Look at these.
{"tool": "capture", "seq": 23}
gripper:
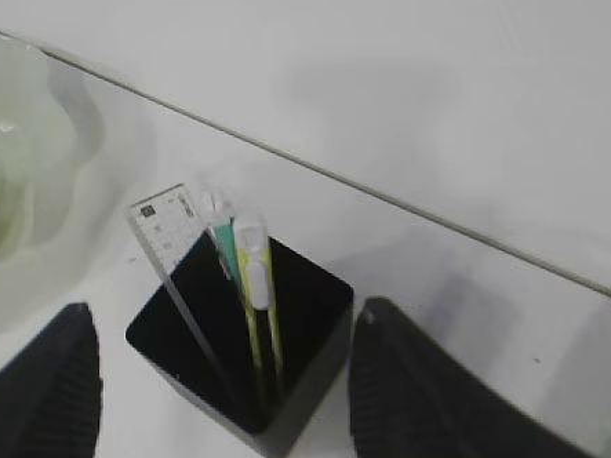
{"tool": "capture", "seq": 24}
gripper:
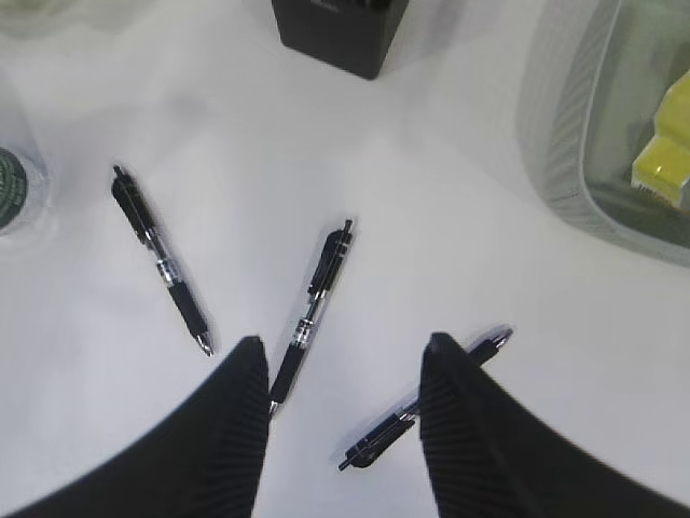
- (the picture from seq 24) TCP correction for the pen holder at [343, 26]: Right: 6 mm; up: 57 mm.
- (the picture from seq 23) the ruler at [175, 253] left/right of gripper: Left.
